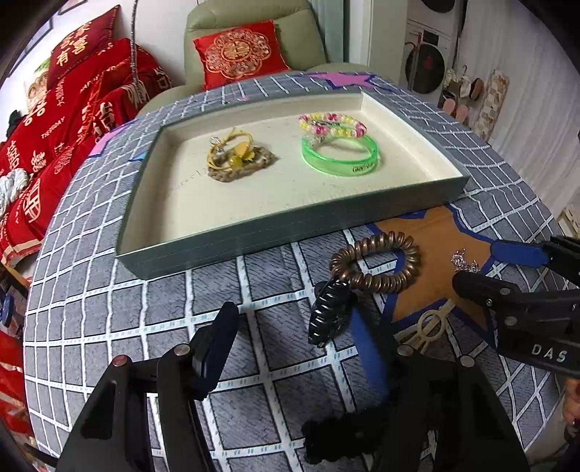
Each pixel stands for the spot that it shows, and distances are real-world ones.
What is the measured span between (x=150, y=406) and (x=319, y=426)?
0.10 metres

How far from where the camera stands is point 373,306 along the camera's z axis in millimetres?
127

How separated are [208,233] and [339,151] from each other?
0.16 meters

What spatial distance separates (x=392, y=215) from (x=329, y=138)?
0.12 metres

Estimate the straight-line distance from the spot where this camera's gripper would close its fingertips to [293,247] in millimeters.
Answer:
42

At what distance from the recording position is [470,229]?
15.5 cm

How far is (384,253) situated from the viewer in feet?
0.48

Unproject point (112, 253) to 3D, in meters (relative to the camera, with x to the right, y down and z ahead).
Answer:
(-0.167, 0.005, 0.158)

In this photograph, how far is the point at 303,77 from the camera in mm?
406

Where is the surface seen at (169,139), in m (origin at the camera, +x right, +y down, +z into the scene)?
(-0.162, -0.144, 0.238)

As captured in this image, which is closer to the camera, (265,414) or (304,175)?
(265,414)

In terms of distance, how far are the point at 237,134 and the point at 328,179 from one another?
0.11 m

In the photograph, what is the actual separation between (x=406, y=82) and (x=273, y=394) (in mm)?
1823

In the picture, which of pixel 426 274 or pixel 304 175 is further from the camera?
pixel 304 175

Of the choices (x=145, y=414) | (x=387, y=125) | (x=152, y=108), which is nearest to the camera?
(x=145, y=414)

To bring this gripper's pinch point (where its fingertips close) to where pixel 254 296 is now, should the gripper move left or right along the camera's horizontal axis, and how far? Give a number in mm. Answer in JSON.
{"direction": "left", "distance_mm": 23}

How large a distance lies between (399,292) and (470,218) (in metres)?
0.12

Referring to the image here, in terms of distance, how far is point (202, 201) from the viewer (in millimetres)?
179

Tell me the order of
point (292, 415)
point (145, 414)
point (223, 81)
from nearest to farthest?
1. point (145, 414)
2. point (292, 415)
3. point (223, 81)

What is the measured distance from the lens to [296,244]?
15.4 centimetres

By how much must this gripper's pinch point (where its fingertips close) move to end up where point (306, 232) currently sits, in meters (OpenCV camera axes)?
(0.010, -0.045, 0.019)

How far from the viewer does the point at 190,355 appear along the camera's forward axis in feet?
0.23

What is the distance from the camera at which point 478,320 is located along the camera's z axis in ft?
0.37

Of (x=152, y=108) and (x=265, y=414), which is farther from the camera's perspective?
(x=152, y=108)

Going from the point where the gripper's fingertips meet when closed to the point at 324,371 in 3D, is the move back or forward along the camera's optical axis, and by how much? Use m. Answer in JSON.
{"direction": "back", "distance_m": 0.022}

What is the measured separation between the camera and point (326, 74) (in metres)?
0.43

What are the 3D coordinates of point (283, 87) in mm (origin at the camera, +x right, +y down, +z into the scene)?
(-19, -319, 362)
